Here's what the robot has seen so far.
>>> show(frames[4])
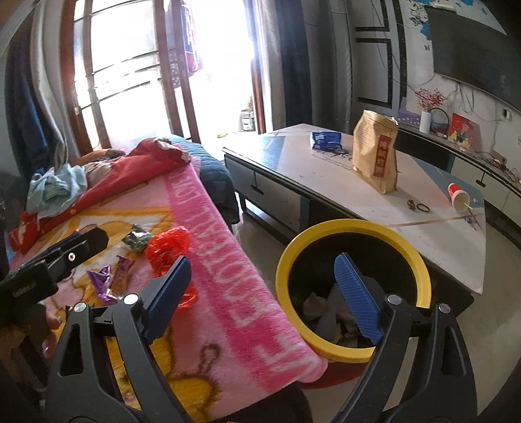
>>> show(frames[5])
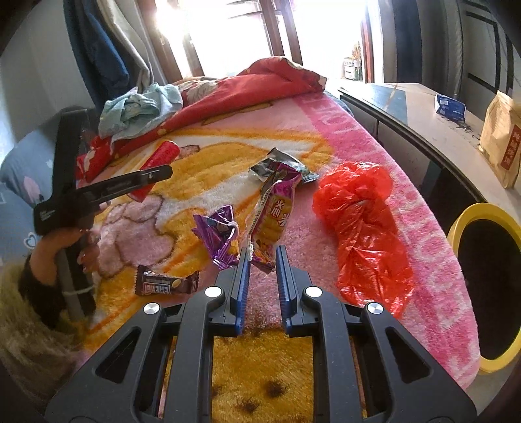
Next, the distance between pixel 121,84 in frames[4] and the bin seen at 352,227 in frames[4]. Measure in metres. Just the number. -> 1.80
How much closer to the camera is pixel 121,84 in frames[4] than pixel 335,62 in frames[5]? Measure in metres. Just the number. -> 1.09
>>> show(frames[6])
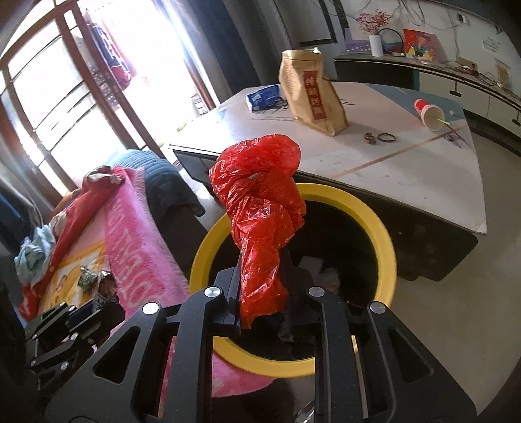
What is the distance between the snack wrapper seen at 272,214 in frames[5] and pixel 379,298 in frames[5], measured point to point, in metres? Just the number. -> 0.09
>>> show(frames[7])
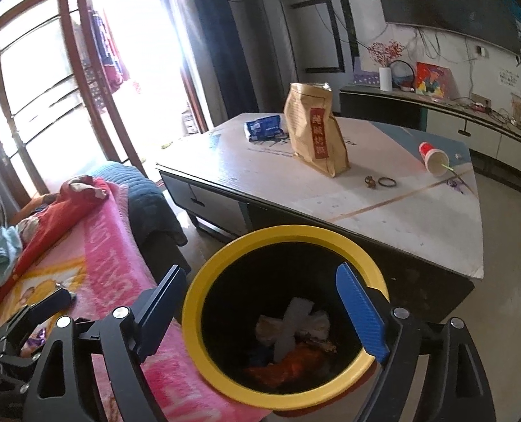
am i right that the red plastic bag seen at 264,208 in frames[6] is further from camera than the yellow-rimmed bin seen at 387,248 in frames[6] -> No.
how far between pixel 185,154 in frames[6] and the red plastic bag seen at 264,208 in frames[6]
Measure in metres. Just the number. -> 0.89
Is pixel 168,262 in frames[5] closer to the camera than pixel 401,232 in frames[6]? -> Yes.
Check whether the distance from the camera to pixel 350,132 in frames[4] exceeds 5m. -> No.
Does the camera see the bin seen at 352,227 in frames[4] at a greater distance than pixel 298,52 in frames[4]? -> No.
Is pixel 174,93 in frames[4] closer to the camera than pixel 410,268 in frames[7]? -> No.
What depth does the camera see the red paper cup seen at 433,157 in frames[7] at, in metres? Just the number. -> 0.47
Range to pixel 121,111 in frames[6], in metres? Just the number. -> 1.24
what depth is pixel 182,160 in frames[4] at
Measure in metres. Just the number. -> 0.54
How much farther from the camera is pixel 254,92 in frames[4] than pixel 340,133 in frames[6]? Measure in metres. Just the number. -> 1.29
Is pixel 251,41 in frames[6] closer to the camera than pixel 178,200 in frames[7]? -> No.
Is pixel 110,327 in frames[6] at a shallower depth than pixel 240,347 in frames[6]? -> Yes.
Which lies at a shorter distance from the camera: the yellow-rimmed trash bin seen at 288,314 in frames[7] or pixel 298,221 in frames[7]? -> yellow-rimmed trash bin seen at 288,314 in frames[7]
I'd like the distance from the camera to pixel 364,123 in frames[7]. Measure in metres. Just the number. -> 0.86
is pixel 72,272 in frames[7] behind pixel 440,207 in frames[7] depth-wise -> No.
